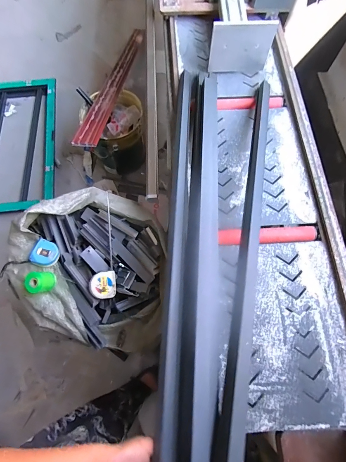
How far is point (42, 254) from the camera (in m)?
0.763
